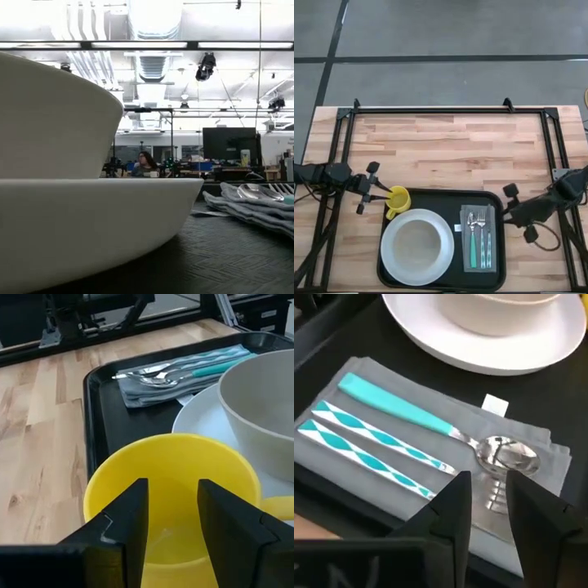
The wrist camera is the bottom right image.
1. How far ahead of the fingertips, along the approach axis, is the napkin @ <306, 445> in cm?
10.5 cm
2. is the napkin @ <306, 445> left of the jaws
yes
